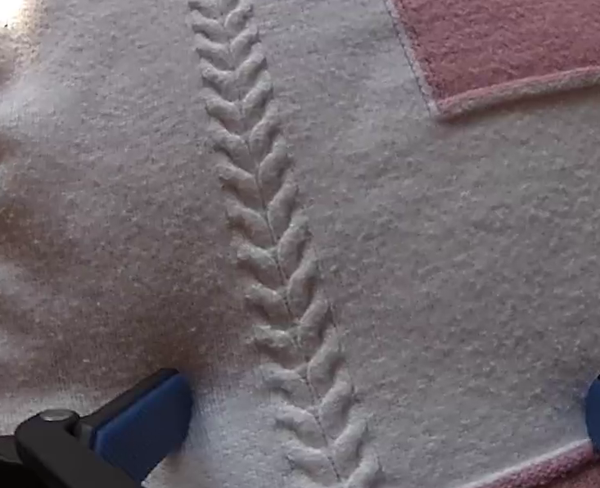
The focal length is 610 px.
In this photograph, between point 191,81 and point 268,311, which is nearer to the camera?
point 268,311

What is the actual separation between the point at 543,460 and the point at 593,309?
42mm

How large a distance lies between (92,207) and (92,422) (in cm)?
7.0

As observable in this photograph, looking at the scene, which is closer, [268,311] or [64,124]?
[268,311]

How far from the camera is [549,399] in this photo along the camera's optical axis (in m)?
0.14

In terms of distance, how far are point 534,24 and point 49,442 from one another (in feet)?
0.59

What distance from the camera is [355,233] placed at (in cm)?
15.5

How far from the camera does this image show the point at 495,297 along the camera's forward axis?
0.485ft

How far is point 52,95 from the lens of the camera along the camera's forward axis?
17.3 cm

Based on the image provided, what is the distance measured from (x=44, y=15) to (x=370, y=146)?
123mm

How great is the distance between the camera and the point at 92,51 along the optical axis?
181 millimetres

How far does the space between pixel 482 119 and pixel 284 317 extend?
8.0 centimetres

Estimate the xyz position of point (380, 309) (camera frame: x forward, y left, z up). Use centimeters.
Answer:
(14.8, -1.9, -1.6)

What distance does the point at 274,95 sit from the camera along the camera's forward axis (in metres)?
0.17

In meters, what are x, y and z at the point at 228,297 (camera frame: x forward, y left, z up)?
(0.150, 0.018, -0.013)

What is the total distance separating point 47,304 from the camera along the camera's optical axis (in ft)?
0.49

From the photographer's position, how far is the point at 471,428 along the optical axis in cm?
13.6

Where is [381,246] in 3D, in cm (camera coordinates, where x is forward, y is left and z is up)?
(15.4, -2.0, -0.1)

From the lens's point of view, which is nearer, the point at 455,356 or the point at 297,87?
the point at 455,356

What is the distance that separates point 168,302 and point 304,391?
0.131 ft

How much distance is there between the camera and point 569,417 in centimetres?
13.6
